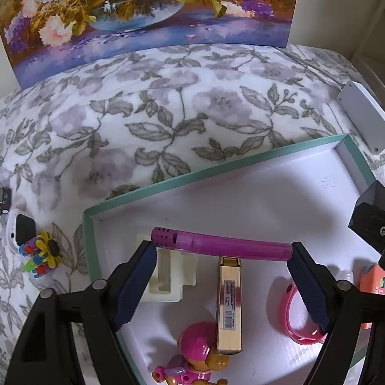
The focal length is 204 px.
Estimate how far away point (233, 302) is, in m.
0.117
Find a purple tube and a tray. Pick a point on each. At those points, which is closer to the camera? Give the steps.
Purple tube: at (221, 246), depth ≈ 10.3 cm
Tray: at (353, 157), depth ≈ 20.1 cm
Depths: 10.3 < 20.1
Closer: purple tube
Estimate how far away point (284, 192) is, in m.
0.195
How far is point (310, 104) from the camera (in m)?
0.250
